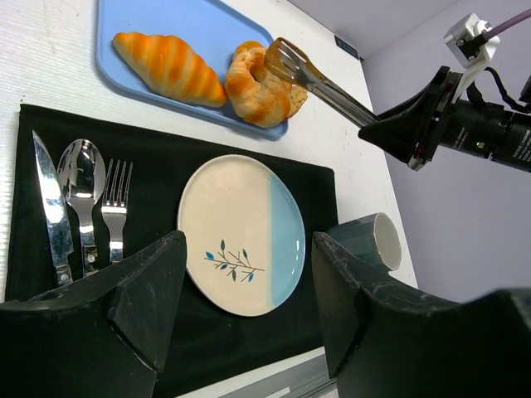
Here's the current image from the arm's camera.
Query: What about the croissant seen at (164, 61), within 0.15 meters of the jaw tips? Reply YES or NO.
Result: NO
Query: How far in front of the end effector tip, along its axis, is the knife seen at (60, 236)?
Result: 0.071 meters
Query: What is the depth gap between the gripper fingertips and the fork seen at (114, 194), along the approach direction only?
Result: 0.128 meters
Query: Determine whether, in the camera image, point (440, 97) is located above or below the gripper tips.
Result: above
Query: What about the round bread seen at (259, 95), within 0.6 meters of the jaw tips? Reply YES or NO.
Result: YES
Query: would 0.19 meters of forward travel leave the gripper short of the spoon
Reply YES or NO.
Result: NO
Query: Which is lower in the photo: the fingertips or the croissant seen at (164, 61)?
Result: the fingertips
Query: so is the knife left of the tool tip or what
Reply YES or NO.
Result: YES
